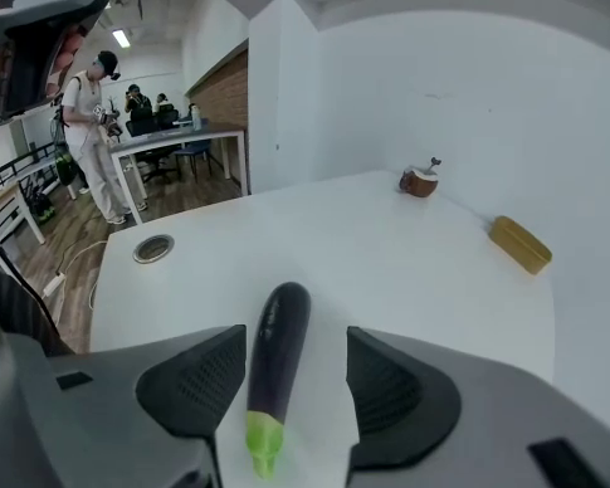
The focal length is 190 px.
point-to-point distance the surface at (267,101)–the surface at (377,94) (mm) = 584
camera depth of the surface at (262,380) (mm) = 126
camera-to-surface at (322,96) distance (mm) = 782
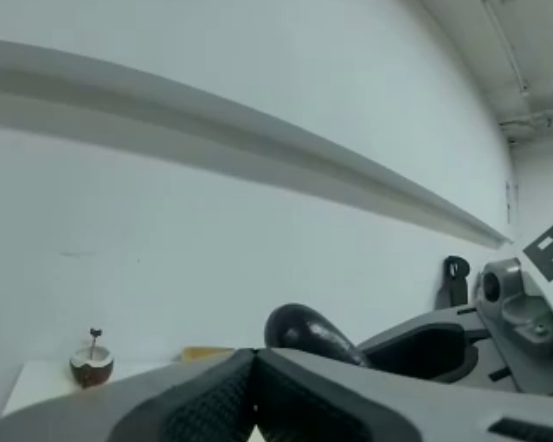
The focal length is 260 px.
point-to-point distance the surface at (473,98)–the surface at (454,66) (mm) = 530
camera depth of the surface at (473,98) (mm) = 2317
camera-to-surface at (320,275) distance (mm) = 1064
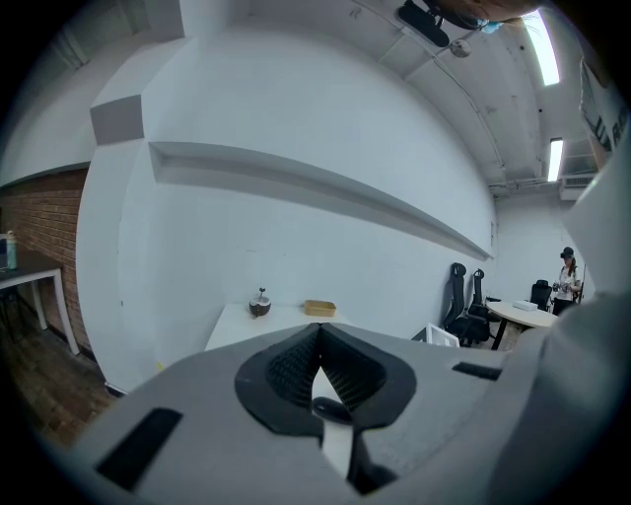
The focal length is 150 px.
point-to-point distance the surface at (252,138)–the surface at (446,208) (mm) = 1700
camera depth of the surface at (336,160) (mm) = 730
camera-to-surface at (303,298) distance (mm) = 858
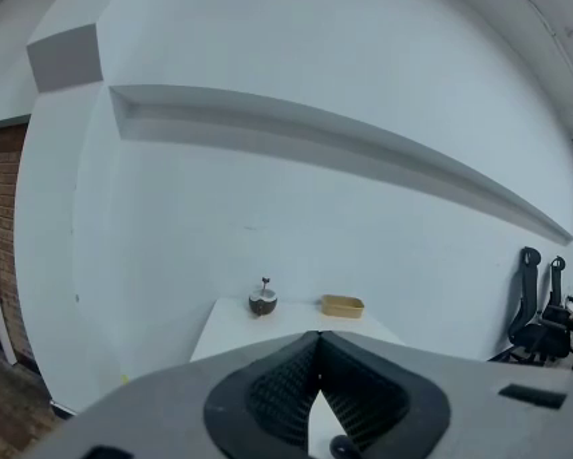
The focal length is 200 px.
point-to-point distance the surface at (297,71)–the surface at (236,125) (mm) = 318
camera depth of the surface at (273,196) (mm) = 811
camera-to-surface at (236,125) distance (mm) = 775
